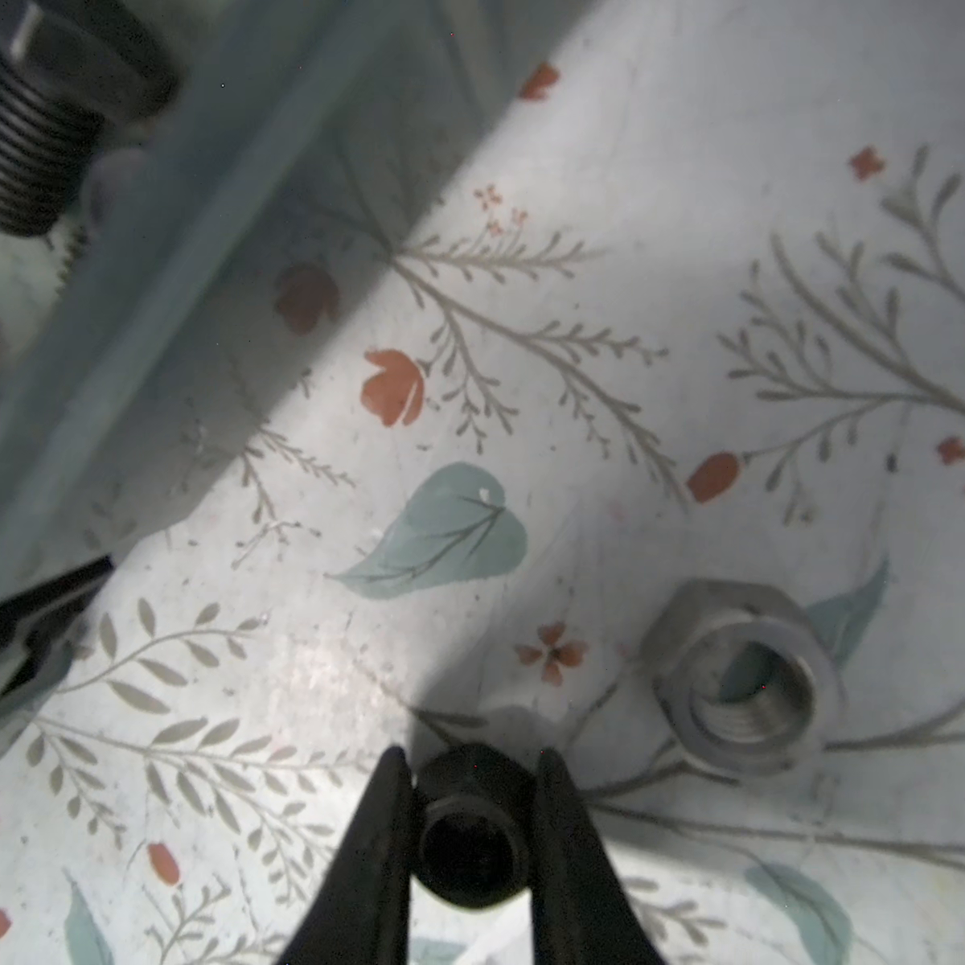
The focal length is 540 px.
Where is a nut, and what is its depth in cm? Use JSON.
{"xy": [746, 678], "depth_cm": 8.8}
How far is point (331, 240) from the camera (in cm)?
8.5
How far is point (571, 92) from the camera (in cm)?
7.9
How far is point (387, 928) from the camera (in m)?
0.061
